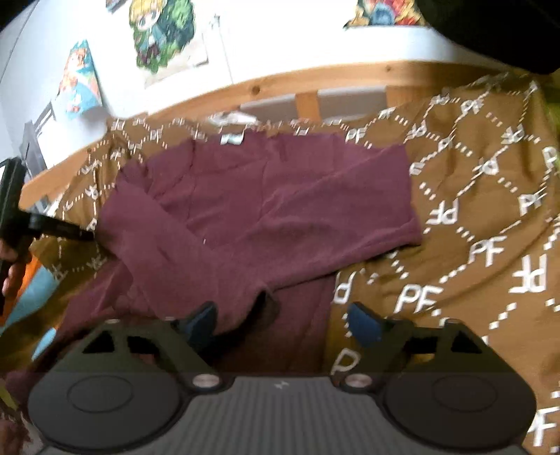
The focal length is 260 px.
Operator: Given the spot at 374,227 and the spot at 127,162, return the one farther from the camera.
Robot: The spot at 127,162
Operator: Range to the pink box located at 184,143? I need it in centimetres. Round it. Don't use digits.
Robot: Pink box not visible
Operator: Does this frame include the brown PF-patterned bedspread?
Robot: Yep
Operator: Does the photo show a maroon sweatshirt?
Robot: Yep
